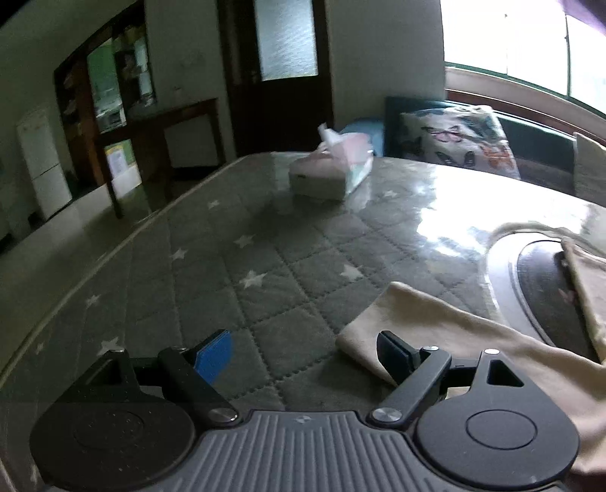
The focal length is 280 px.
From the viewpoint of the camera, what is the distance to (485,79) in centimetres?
160.0

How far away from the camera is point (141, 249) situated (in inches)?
12.43

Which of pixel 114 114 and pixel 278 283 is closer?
pixel 278 283

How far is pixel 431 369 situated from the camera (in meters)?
0.082

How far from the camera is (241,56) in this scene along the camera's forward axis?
1.798 metres

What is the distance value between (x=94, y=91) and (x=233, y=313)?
4.505 metres

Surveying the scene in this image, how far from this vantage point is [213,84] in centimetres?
183.7

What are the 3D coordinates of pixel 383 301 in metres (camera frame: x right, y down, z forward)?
(0.058, 0.026, 0.205)

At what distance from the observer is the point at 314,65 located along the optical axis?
1855 mm

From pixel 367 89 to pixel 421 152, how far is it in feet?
2.221

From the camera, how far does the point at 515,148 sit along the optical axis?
130.0 cm

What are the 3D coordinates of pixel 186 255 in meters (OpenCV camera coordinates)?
(-0.132, -0.012, 0.296)

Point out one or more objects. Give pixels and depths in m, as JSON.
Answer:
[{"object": "glossy tabletop", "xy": [447, 204], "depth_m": 0.350}, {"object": "tissue box", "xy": [333, 170], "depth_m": 0.342}]

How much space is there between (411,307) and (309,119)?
2078mm

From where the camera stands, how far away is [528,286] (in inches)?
8.62

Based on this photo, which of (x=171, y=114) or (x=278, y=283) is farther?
(x=171, y=114)

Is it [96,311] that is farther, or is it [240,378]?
[96,311]

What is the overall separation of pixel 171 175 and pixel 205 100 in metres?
0.902
